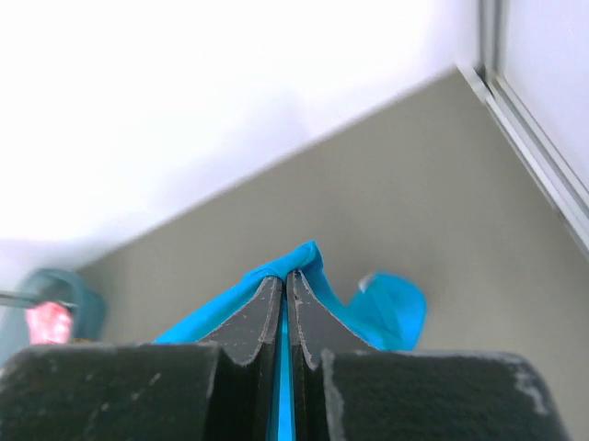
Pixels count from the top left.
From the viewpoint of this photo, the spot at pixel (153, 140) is 59 centimetres away.
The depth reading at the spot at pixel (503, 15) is 50 centimetres.
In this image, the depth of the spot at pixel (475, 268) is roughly 50 centimetres.
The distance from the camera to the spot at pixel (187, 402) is 3 centimetres.
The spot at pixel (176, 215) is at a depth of 80 centimetres.
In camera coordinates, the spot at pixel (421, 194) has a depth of 57 centimetres.
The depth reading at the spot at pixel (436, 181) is 57 centimetres.
